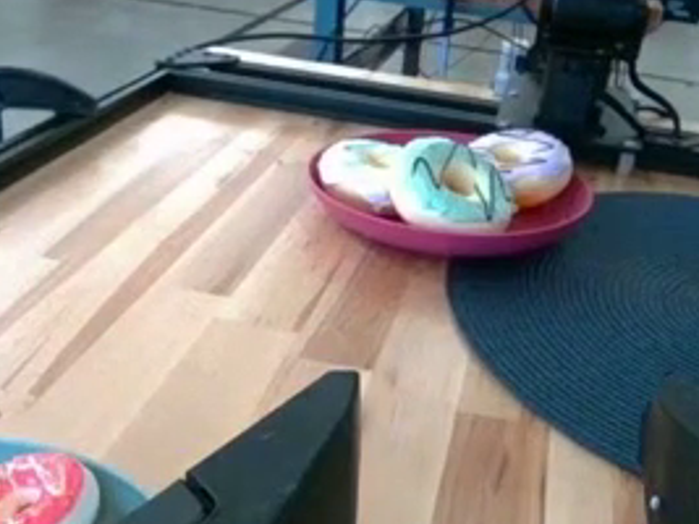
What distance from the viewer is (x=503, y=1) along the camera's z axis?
5.832 ft

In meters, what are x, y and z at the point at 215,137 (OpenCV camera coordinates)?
(-0.105, -0.099, 0.697)

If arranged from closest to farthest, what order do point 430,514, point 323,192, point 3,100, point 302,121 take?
point 430,514 < point 323,192 < point 3,100 < point 302,121

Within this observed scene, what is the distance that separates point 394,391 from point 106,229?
0.755 ft

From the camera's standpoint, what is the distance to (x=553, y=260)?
533 millimetres

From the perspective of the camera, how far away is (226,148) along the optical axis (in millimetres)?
675

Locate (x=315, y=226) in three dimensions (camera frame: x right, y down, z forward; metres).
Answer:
(-0.021, -0.023, 0.561)

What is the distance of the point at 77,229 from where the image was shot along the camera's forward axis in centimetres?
53.4

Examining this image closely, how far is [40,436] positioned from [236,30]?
163.41 inches

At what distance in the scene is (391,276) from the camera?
504 millimetres

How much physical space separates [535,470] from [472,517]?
0.043m

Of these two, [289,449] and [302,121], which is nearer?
[289,449]

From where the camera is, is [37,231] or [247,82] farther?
[247,82]

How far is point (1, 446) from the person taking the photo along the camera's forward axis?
0.321 meters

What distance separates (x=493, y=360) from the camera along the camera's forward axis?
427 millimetres

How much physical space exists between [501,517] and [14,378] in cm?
22.5

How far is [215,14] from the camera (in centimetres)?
468.3

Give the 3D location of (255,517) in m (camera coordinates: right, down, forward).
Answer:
(-0.007, 0.020, 0.068)

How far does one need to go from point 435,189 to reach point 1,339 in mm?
255

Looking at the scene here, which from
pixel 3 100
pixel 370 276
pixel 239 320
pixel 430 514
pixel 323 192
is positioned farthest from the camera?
pixel 3 100

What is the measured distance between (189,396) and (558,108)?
457mm

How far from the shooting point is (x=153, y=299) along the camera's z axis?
46.5 centimetres
